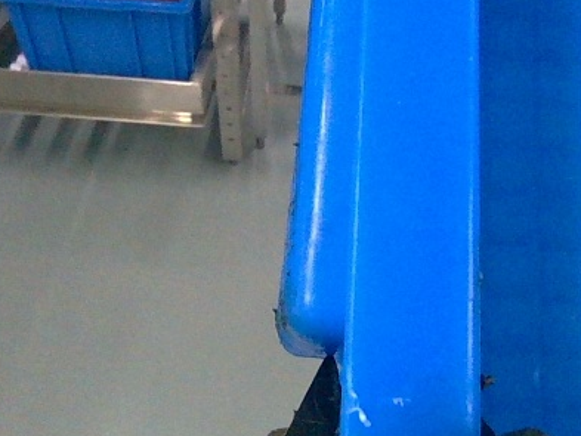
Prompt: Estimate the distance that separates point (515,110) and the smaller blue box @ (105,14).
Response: ~0.971 m

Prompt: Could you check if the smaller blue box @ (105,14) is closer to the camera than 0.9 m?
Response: No

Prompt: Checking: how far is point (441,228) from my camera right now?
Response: ~0.071 m

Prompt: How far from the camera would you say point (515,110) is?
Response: ~0.250 m

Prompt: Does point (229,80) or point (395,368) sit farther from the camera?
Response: Point (229,80)

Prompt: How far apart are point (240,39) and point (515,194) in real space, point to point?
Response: ~1.036 m

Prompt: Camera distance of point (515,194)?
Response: ~0.240 m

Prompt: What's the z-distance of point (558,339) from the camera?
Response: ~0.219 m

